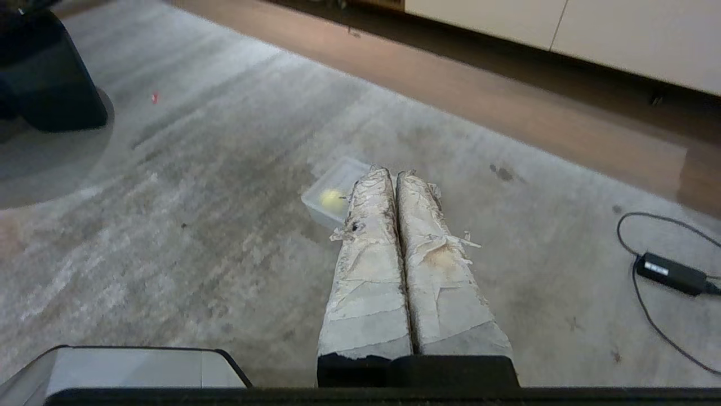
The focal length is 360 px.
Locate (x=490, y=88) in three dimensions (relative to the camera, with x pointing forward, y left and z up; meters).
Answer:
(1.251, -0.447, 0.400)

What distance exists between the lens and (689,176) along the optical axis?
37.72 inches

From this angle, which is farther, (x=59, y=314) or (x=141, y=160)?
(x=141, y=160)

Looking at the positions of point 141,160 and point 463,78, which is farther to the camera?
point 463,78

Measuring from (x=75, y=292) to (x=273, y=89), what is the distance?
2.801 ft

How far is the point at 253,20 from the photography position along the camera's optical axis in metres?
1.712

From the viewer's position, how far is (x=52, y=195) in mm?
1004

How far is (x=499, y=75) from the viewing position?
130.0cm

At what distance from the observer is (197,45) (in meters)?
1.567

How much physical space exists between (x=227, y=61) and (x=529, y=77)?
1.159 meters

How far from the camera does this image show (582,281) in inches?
30.35

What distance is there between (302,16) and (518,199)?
1.366 metres

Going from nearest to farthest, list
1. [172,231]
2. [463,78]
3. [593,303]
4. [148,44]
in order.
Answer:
1. [593,303]
2. [172,231]
3. [463,78]
4. [148,44]

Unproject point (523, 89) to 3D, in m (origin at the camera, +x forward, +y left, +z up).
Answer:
(1.236, -0.555, 0.392)

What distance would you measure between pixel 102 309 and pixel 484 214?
0.896 m

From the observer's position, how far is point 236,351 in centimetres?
70.5

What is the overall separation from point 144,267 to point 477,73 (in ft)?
3.995

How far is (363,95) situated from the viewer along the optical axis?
4.114ft

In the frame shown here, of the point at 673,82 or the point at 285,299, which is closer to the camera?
the point at 285,299

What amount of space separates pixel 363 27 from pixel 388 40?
0.170m

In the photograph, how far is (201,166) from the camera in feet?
3.456

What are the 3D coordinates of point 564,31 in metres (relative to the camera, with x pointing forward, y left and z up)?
(1.131, -0.638, 0.545)

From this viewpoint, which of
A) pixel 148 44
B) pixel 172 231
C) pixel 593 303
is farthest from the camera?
pixel 148 44
